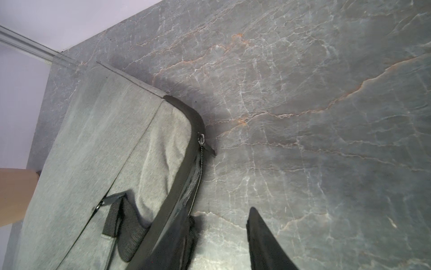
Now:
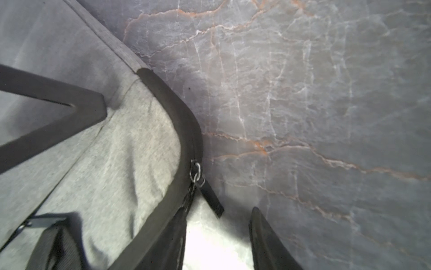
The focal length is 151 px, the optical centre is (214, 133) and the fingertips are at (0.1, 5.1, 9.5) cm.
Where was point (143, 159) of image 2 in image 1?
[170, 141]
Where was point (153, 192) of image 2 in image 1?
[177, 155]
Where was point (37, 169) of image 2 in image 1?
[105, 167]
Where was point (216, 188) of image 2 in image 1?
[221, 154]
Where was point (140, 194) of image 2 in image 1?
[170, 160]
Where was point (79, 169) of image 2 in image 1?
[131, 160]
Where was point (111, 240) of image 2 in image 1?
[154, 197]
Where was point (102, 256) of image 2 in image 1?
[149, 211]
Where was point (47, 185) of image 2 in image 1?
[113, 175]
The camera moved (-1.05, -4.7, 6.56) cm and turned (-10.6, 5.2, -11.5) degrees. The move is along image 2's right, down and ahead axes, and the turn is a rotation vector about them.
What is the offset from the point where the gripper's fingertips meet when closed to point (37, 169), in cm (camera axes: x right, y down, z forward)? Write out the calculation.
Match in image 1: (105, 167)
Lens distortion: small
With the camera's turn undone = (105, 167) rotated by (10.6, -5.2, 11.5) degrees = (82, 115)
Shift in y = 115 - 169 = -54 px
Pixels from centre = 115 - 133 = -18 px
Depth = (focal length × move down - pixels from centre × move ahead) / shift = (151 × (-4.7) - (-18) × 6.56) / (-54) = (-709.7 - (-118.08)) / (-54) = -591.62 / (-54) = 11.0 cm
Right of the camera = (x - centre x) × depth / focal length = (37 - 214) × 11.0 / 151 = -12.9 cm
Down from the camera = (y - centre y) × depth / focal length = (169 - 133) × 11.0 / 151 = 2.6 cm
Offset = (right, down, depth) - fingertips = (-12.9, 2.6, 11.0) - (0.1, 5.1, 9.5) = (-13.0, -2.5, 1.5) cm
Would the fingertips close on that exact spot? no
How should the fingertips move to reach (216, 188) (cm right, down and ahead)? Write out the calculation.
Match in image 1: (221, 154)
Lens distortion: small
With the camera's turn undone = (221, 154) rotated by (10.6, -5.2, 11.5) degrees = (206, 126)
Shift in y = 126 - 188 = -62 px
Pixels from centre = 126 - 133 = -7 px
Depth = (focal length × move down - pixels from centre × move ahead) / shift = (151 × (-4.7) - (-7) × 6.56) / (-62) = (-709.7 - (-45.92)) / (-62) = -663.78 / (-62) = 10.7 cm
Right of the camera ≈ 0.1 cm
Down from the camera ≈ 3.6 cm
Offset = (right, down, depth) - fingertips = (0.1, 3.6, 10.7) - (0.1, 5.1, 9.5) = (0.0, -1.5, 1.2) cm
Would the fingertips close on that exact spot? no
